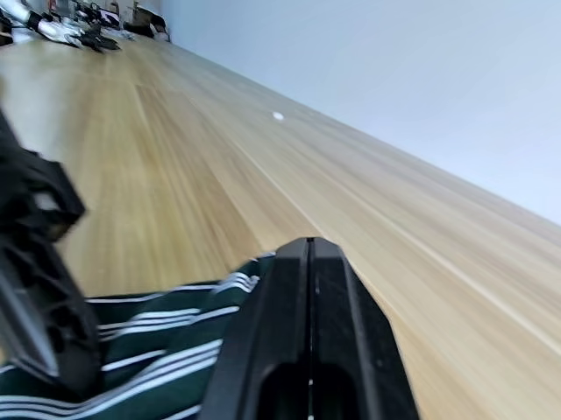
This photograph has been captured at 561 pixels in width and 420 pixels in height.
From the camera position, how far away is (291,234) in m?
0.26

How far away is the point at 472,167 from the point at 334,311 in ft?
2.08

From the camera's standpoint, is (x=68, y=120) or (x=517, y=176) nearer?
(x=68, y=120)

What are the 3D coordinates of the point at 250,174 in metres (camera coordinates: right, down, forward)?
(-0.048, -0.067, 0.347)

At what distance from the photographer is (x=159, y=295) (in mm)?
147

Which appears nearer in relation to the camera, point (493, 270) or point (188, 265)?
point (188, 265)

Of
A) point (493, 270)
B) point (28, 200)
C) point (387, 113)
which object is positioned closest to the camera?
point (28, 200)

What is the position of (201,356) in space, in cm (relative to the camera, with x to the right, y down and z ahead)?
(-3.9, 6.0, 12.1)

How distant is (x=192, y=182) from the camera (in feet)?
0.95

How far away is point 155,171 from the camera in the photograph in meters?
0.29

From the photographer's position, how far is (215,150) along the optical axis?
0.38 metres

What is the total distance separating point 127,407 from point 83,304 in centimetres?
4.9

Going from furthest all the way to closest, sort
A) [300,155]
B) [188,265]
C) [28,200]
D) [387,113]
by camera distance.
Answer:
[387,113], [300,155], [188,265], [28,200]

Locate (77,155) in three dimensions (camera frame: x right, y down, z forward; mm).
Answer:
(-218, -73, 276)

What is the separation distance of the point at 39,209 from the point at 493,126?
65.6cm

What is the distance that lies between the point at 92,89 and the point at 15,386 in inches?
20.72

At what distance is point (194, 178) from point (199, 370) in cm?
22.4

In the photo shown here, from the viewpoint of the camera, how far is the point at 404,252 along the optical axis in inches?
11.14

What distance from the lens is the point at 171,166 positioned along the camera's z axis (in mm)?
305

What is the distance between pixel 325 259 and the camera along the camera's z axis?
75 millimetres

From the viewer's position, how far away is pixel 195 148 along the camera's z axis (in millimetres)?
365

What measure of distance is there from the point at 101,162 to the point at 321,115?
25.47 inches

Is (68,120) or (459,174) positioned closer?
(68,120)
